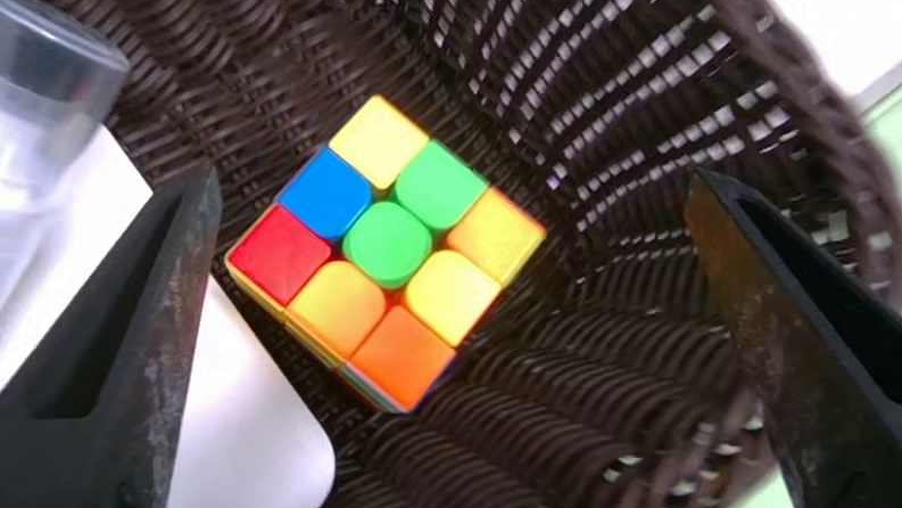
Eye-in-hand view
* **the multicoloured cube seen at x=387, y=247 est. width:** 55 mm
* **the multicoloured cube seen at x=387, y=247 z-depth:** 174 mm
